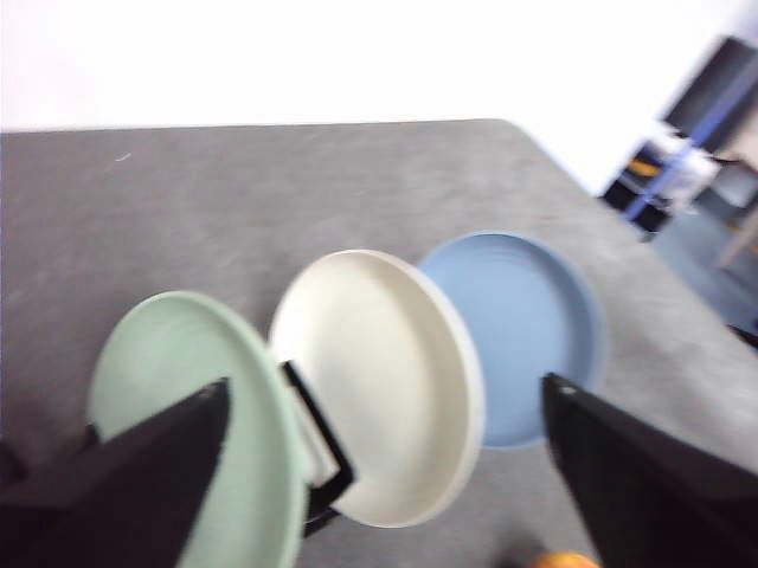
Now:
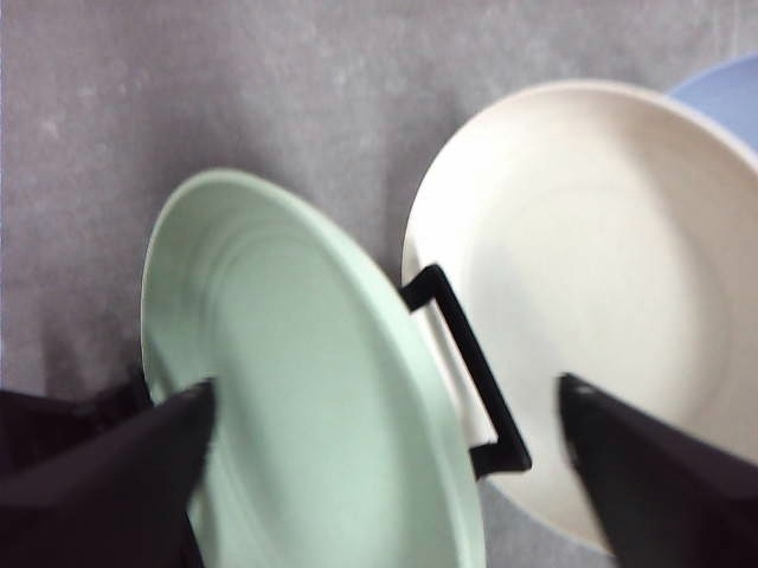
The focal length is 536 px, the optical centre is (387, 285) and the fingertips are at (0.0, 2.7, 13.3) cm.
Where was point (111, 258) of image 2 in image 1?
[59, 381]
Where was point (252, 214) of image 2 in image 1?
[186, 316]
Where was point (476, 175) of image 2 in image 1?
[309, 305]
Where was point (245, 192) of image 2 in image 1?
[182, 302]
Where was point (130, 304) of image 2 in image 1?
[73, 412]
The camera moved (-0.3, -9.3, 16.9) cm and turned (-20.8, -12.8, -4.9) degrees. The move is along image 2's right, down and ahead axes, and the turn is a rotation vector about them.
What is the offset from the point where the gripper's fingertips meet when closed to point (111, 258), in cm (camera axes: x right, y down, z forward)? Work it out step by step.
Match in image 1: (59, 381)
Lens distortion: small
With the camera's turn undone = (59, 381) rotated by (20.8, 12.8, 4.9) degrees = (206, 163)
Shift in x = 206 − 111 = 95 px
Pixels from centre = 206 − 387 = -181 px
Depth = (focal length × move right − pixels from centre × move ahead) / shift = (536 × (-0.3) − (-181) × 16.9) / 95 = (-160.8 − (-3058.9)) / 95 = 2898.1 / 95 = 30.5 cm
Right of the camera = (x − centre x) × depth / focal length = (111 − 387) × 30.5 / 536 = -15.7 cm
Down from the camera = (y − centre y) × depth / focal length = (258 − 285) × 30.5 / 536 = -1.5 cm
From the fingertips = (right, down, depth) − fingertips = (-15.7, -1.5, 30.5) − (0.0, 2.7, 13.3) = (-15.7, -4.2, 17.2) cm
Between the fingers? no
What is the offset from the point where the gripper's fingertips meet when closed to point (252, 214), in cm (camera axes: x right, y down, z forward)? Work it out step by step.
Match in image 1: (186, 316)
Lens distortion: small
With the camera's turn undone = (186, 316) rotated by (20.8, 12.8, 4.9) degrees = (315, 107)
Shift in y = 107 − 214 = -107 px
Pixels from centre = 107 − 285 = -178 px
Depth = (focal length × move down − pixels from centre × move ahead) / shift = (536 × (-9.3) − (-178) × 16.9) / (-107) = (-4984.8 − (-3008.2)) / (-107) = -1976.6 / (-107) = 18.5 cm
Right of the camera = (x − centre x) × depth / focal length = (252 − 387) × 18.5 / 536 = -4.7 cm
Down from the camera = (y − centre y) × depth / focal length = (214 − 285) × 18.5 / 536 = -2.5 cm
From the fingertips = (right, down, depth) − fingertips = (-4.7, -2.5, 18.5) − (0.0, 2.7, 13.3) = (-4.7, -5.2, 5.2) cm
Between the fingers? no
